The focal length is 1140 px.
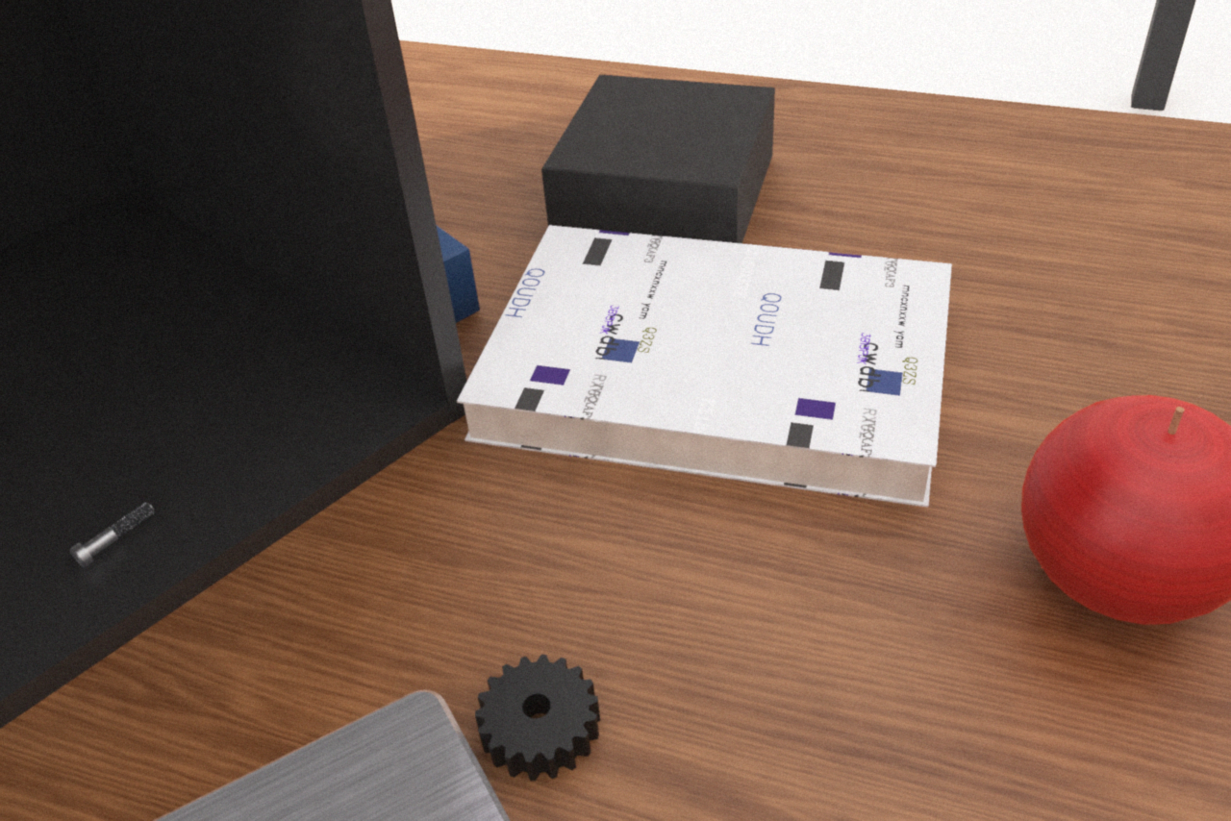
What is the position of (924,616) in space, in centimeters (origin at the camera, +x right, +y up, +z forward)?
(11.3, -7.5, 41.7)

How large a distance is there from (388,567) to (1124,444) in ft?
0.894

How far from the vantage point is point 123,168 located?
0.646 metres

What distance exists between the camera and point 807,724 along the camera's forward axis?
0.388m

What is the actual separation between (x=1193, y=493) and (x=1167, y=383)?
15.4 centimetres

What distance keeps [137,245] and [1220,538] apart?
527 millimetres

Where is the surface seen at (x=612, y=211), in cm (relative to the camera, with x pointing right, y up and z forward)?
(-0.2, 10.3, 58.7)

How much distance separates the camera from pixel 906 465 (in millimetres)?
446

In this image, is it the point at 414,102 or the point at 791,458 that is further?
the point at 414,102

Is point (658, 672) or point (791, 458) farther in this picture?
point (791, 458)

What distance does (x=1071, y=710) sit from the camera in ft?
1.265

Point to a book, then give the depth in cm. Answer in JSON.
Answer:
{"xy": [721, 362], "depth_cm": 49.2}

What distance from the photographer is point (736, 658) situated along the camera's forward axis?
40.9cm

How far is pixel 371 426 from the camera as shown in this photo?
49.4 cm

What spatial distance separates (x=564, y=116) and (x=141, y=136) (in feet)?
0.805

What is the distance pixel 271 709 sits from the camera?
0.405 m

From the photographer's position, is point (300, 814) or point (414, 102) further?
point (414, 102)

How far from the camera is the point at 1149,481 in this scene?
36.6 centimetres

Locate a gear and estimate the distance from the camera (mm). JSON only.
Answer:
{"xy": [543, 733], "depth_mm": 377}
